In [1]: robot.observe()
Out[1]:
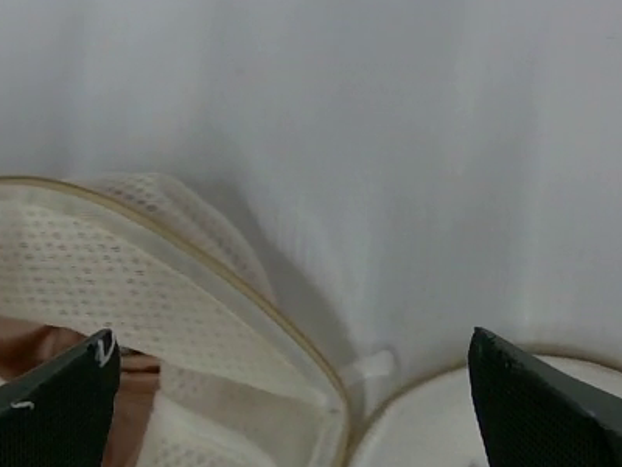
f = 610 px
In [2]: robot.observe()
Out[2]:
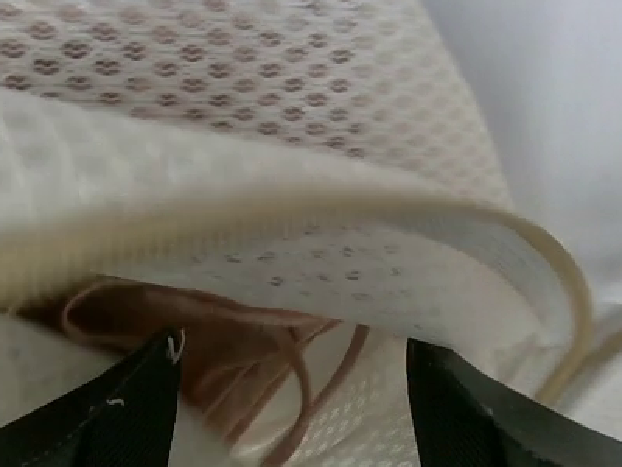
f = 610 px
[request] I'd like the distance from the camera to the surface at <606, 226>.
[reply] The camera is 7.3 in from the surface at <606, 226>.
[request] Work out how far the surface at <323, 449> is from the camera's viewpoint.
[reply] About 6.2 in.
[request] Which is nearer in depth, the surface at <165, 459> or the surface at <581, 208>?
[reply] The surface at <165, 459> is closest.
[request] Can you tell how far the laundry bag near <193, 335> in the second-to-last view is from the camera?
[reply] The laundry bag near <193, 335> in the second-to-last view sits about 8.4 in away.
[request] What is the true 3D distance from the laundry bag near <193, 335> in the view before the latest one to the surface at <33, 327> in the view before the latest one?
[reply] It comes to 2.4 in.
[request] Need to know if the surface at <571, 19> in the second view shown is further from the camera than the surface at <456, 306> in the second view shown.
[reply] Yes
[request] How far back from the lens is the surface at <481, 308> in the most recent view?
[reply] The surface at <481, 308> in the most recent view sits about 5.3 in away.
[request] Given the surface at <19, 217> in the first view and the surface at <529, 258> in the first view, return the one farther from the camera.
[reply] The surface at <529, 258> in the first view is deeper.
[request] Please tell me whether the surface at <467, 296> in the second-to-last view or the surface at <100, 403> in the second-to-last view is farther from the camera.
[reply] the surface at <467, 296> in the second-to-last view
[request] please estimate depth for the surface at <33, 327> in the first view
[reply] Approximately 8.7 in.
